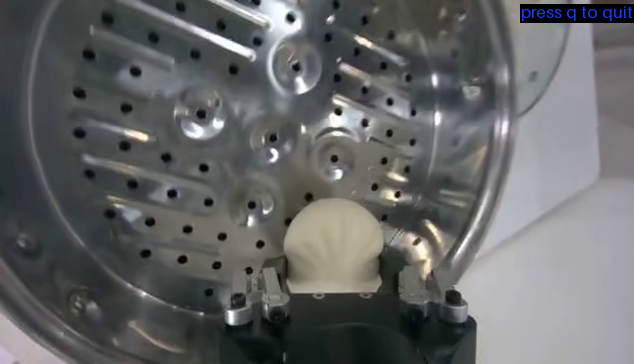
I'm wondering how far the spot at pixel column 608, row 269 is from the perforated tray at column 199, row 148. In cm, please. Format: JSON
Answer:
{"result_cm": 54.3}
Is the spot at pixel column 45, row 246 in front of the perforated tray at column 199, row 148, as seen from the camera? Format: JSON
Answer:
{"result": true}
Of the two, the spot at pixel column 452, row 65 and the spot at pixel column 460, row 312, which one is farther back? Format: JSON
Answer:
{"result": "spot at pixel column 452, row 65"}
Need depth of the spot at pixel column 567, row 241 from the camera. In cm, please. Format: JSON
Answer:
{"result_cm": 50.3}
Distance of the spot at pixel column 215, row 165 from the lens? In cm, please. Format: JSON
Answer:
{"result_cm": 22.1}
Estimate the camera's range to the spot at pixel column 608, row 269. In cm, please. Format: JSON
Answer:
{"result_cm": 44.2}
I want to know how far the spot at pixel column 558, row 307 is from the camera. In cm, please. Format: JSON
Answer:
{"result_cm": 42.5}
